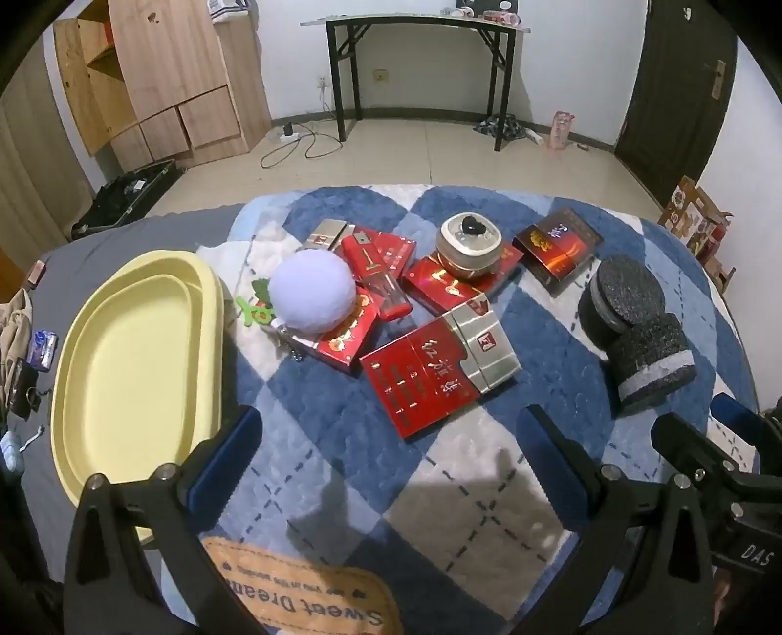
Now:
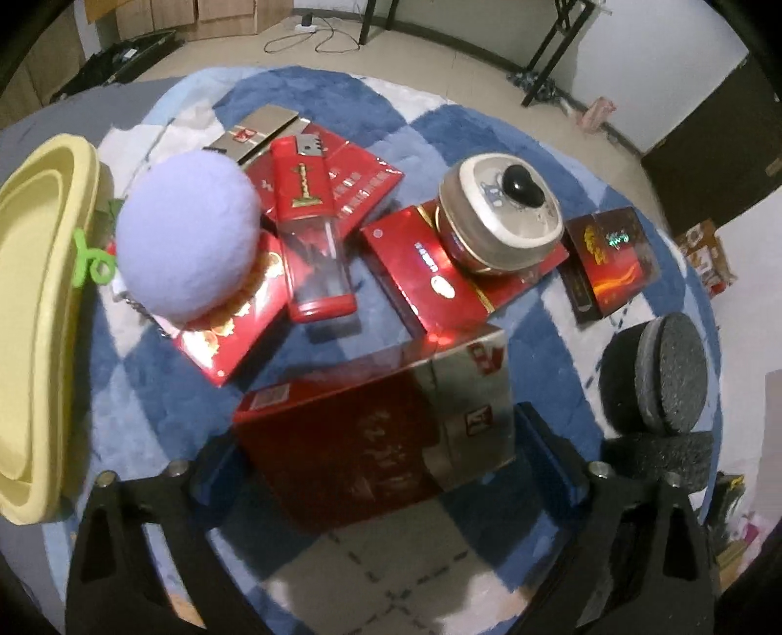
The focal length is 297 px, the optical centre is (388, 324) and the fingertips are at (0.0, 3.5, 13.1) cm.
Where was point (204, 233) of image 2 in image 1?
[331, 284]
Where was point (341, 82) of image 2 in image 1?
[359, 194]
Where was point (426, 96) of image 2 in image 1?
[414, 188]
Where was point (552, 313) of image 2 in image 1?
[529, 293]
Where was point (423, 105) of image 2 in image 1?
[414, 195]
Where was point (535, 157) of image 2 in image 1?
[493, 203]
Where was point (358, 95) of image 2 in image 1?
[372, 200]
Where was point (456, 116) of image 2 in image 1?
[436, 196]
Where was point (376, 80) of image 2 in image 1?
[378, 185]
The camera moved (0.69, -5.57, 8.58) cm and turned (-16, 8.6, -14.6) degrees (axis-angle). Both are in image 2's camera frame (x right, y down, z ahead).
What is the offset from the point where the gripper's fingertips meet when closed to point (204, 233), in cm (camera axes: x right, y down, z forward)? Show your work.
Same point in image 1: (331, 284)
Lens distortion: too large to triangulate
Depth by eye: about 6.9 cm
Right of the camera: about -5.2 cm
Down from the camera: about -2.6 cm
From the fingertips = (right, down, depth) - fingertips = (-5.2, -2.6, 6.9) - (0.0, 3.5, 13.1) = (-5.2, -6.1, -6.2) cm
Between the fingers? no
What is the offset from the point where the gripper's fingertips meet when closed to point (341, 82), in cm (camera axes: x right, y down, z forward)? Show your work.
Same point in image 1: (359, 194)
Lens distortion: too large to triangulate
Depth by eye: about 13.9 cm
Right of the camera: about -2.9 cm
Down from the camera: about -15.3 cm
From the fingertips = (right, down, depth) - fingertips = (-2.9, -15.3, 13.9) - (0.0, 3.5, 13.1) = (-2.9, -18.8, 0.8) cm
Between the fingers? no
